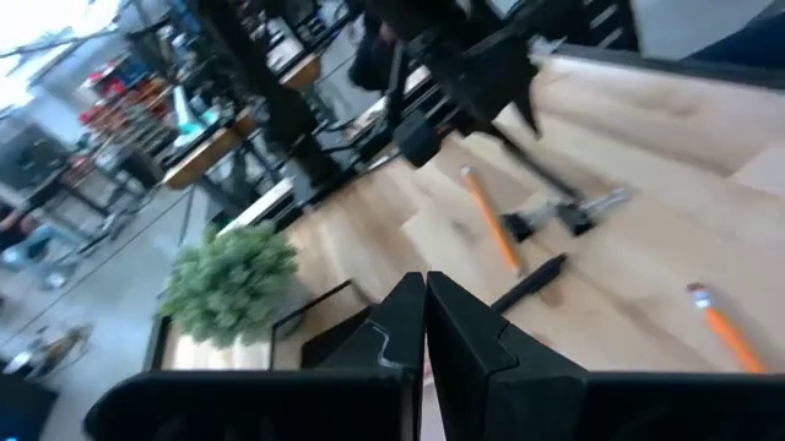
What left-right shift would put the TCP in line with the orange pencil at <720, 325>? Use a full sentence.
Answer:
The left-right offset of the orange pencil at <720, 325> with respect to the end effector is 0.186 m right.
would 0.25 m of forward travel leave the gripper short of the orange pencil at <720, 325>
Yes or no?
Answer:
No
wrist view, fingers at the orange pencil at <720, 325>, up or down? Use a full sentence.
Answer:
To face the orange pencil at <720, 325> head-on, the arm should shift in its camera frame down.
